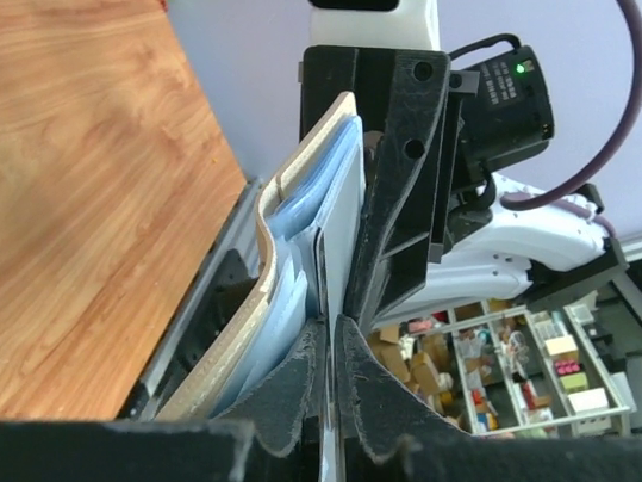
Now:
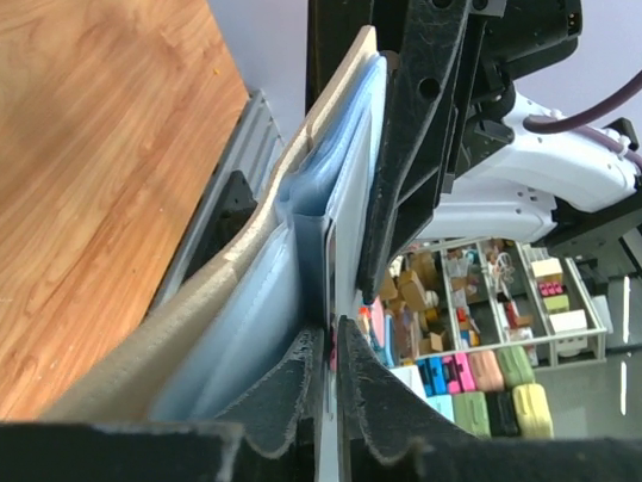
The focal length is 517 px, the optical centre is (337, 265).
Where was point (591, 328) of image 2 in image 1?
[613, 407]
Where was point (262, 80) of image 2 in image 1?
[260, 168]
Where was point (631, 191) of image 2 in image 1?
[601, 252]
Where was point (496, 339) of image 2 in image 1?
[514, 421]
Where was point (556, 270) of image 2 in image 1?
[571, 347]
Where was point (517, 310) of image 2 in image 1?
[534, 390]
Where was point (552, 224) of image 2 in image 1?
[527, 283]
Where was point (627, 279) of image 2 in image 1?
out of view
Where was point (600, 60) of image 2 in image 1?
[572, 138]
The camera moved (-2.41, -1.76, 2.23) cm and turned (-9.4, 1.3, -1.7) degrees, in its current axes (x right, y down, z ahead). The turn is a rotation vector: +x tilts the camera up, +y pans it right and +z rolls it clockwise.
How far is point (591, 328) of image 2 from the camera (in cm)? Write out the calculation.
Same point in image 1: (613, 407)
Lens distortion: small
Corrected for the turn = (613, 407) rotated by (9.4, -1.3, 1.7) degrees = (587, 325)
Shift in x = 587 - 591 = -4 px, too small to triangulate
Estimated depth: about 440.7 cm
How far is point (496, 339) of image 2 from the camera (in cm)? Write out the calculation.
Same point in image 1: (514, 421)
Lens distortion: small
Corrected for the turn = (514, 421) rotated by (9.4, -1.3, 1.7) degrees = (492, 336)
Shift in x = 492 - 496 = -4 px, too small to triangulate
Estimated depth: about 464.1 cm
